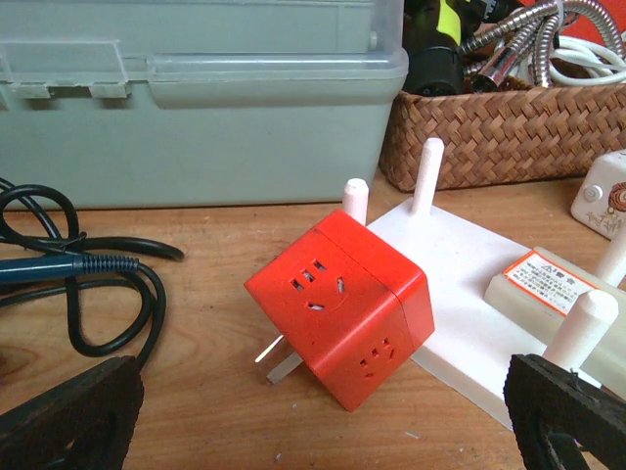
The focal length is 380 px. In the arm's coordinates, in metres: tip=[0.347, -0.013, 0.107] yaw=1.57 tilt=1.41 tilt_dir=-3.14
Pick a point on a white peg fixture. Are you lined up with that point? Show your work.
White peg fixture: at (460, 255)
Where the gripper would land if it went straight down: below the image
Gap right in the image ≈ 0.090 m
Gap up in the image ≈ 0.143 m
Image right, in the arm's axes = (cos(yaw), sin(yaw)) = (cos(1.57), sin(1.57)) = (0.001, 1.000)
Image up, in the arm's axes = (-sin(yaw), cos(yaw)) = (-1.000, 0.001)
Move = gap right × image right + gap up × image up = 0.090 × (0.001, 1.000) + 0.143 × (-1.000, 0.001) = (-0.143, 0.090) m
New position = tip + move = (0.347, -0.013) + (-0.143, 0.090) = (0.204, 0.077) m
Distance to move = √((-0.143)² + 0.090²) = 0.169 m
Lined up (within 0.02 m)? 0.169 ≥ 0.02, so no
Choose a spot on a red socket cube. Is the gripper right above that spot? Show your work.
Red socket cube: at (338, 307)
Where the gripper would land if it went straight down: below the image
Gap right in the image ≈ 0.006 m
Gap up in the image ≈ 0.049 m
Image right, in the arm's axes = (cos(yaw), sin(yaw)) = (cos(1.57), sin(1.57)) = (0.001, 1.000)
Image up, in the arm's axes = (-sin(yaw), cos(yaw)) = (-1.000, 0.001)
Move = gap right × image right + gap up × image up = 0.006 × (0.001, 1.000) + 0.049 × (-1.000, 0.001) = (-0.049, 0.006) m
New position = tip + move = (0.347, -0.013) + (-0.049, 0.006) = (0.298, -0.007) m
Distance to move = √((-0.049)² + 0.006²) = 0.049 m
Lined up (within 0.02 m)? 0.049 ≥ 0.02, so no
